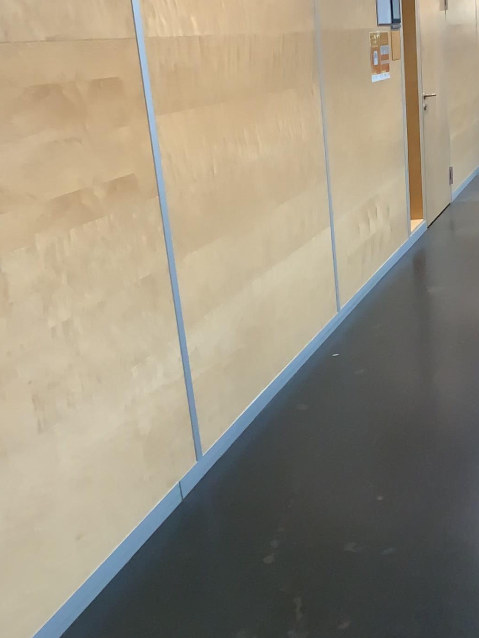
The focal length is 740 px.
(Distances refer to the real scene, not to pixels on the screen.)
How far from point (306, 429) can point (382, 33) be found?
2.88m

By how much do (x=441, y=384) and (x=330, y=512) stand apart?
1.04 metres

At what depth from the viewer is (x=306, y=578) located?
2.16m

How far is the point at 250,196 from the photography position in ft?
9.92

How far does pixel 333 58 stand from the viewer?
388cm

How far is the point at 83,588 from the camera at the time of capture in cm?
217

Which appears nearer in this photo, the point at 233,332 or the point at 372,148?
the point at 233,332

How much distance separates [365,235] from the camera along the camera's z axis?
4.47 meters

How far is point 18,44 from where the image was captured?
178cm

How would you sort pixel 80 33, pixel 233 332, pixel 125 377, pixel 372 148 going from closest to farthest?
pixel 80 33, pixel 125 377, pixel 233 332, pixel 372 148

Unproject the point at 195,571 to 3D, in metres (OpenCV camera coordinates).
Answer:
(-0.13, 0.74, 2.23)

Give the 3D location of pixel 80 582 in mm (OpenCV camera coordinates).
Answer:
(-455, 751, 2165)

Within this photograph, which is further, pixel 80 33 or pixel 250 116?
pixel 250 116

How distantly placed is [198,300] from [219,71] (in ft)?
2.86

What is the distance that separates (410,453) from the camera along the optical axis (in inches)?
107

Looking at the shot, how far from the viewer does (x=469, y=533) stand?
227 cm

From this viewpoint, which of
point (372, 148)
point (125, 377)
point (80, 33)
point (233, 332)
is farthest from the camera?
point (372, 148)

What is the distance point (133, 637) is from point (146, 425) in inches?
25.6

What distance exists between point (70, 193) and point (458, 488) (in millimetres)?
1566

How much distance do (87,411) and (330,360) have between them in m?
1.74

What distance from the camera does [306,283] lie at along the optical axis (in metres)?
3.64

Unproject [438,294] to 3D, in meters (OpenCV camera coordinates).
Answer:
(1.15, -0.15, 4.28)
